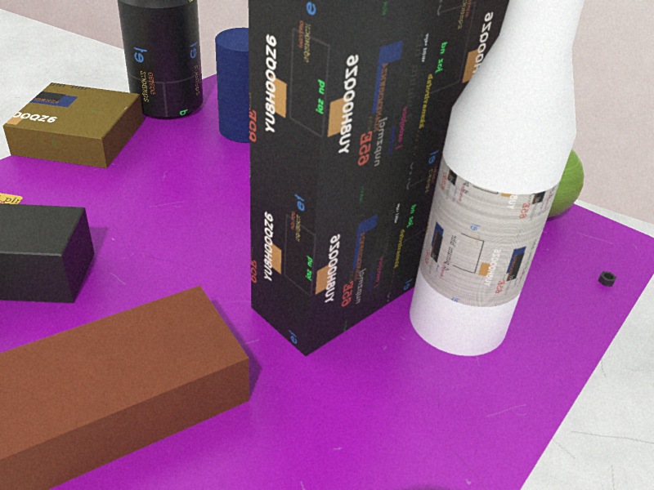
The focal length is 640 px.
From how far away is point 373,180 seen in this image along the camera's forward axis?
0.322 meters

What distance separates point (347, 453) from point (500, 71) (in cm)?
19.6

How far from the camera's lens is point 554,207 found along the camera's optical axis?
463mm

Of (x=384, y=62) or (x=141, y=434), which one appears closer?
(x=384, y=62)

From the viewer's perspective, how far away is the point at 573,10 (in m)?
0.267

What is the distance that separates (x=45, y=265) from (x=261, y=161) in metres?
0.147

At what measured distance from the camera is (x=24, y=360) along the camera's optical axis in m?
0.309

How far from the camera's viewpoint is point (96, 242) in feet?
1.422

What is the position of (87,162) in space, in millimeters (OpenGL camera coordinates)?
(-187, 64, -501)

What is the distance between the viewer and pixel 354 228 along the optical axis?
333mm

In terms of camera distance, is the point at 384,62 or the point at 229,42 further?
the point at 229,42

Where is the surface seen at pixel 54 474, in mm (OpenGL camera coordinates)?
(-124, -104, -291)

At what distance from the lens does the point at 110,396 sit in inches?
11.67

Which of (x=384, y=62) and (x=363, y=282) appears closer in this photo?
(x=384, y=62)

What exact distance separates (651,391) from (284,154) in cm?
24.8

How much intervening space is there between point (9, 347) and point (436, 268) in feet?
0.790

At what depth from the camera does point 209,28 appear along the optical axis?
98.6 cm

